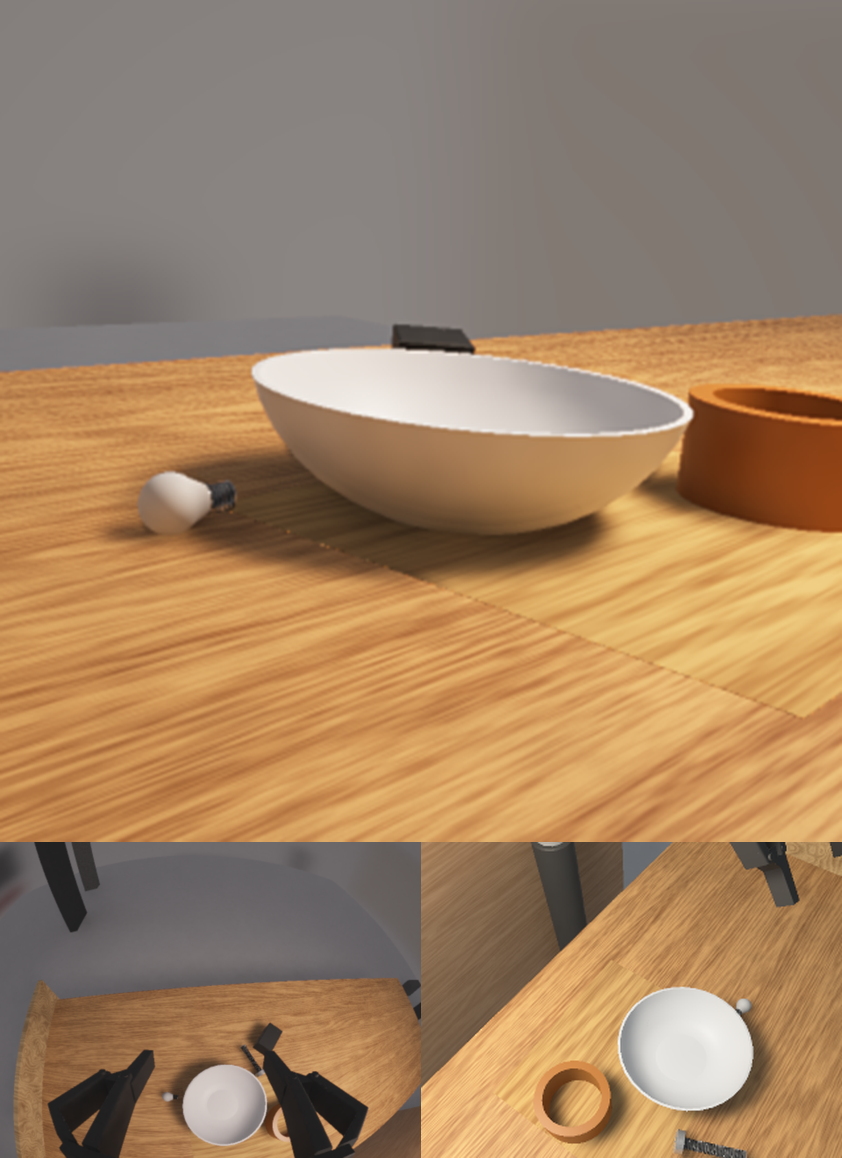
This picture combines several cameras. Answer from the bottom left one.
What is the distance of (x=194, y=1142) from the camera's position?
1.104 feet

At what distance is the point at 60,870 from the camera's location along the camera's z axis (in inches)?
43.39

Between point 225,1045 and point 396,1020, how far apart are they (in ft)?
2.883

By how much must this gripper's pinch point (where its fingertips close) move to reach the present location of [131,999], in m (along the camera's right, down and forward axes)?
(-0.234, -0.048, 0.386)

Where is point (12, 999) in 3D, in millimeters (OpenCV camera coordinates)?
(-2085, -5, 1129)

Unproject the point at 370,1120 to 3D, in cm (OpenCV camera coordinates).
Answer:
(54.2, 39.7, 35.8)

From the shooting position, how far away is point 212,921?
1.863 metres

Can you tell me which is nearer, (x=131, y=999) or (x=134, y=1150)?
(x=134, y=1150)

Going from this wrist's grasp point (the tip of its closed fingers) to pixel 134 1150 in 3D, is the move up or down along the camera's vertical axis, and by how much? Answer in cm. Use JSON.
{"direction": "down", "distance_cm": 31.0}

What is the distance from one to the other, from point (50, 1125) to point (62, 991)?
1372mm

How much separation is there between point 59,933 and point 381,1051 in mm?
3010

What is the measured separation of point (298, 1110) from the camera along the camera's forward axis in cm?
6.4

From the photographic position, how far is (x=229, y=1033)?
490mm

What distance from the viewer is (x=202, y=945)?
1.650 meters

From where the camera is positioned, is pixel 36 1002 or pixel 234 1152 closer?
pixel 234 1152

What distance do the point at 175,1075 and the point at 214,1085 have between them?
0.099 m

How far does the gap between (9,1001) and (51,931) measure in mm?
1089

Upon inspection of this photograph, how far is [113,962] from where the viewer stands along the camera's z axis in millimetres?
1460

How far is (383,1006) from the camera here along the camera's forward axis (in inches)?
23.97

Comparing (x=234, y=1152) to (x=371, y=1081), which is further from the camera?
(x=371, y=1081)

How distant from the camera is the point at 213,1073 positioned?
40.0cm

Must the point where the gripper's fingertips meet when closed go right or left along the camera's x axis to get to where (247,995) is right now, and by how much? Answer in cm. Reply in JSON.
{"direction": "right", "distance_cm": 11.5}

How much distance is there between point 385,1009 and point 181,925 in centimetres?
183.0

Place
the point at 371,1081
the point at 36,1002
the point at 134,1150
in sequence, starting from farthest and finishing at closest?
the point at 371,1081
the point at 36,1002
the point at 134,1150

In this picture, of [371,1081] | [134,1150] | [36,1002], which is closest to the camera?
[134,1150]

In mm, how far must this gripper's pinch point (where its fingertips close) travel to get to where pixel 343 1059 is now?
571

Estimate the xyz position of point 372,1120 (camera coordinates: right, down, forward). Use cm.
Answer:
(55.2, 40.1, 35.7)
